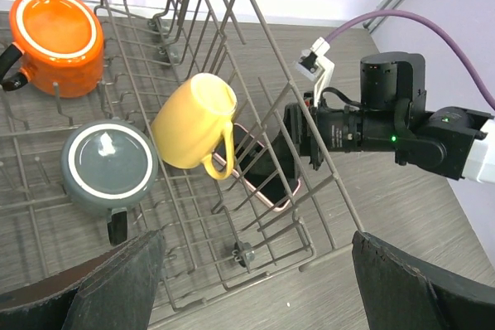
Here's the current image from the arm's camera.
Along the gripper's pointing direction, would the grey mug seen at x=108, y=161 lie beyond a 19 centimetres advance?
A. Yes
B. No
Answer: B
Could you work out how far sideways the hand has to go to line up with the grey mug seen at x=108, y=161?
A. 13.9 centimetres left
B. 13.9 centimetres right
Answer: A
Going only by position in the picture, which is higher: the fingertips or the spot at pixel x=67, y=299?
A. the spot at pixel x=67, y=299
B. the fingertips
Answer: B
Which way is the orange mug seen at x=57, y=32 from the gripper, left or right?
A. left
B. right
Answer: A
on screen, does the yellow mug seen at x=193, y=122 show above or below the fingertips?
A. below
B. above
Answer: B
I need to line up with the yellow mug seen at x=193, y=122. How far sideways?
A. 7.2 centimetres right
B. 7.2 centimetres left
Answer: B
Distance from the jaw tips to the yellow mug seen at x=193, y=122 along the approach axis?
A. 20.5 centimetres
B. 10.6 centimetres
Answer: A
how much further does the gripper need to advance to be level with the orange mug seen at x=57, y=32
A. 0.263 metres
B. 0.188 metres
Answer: A
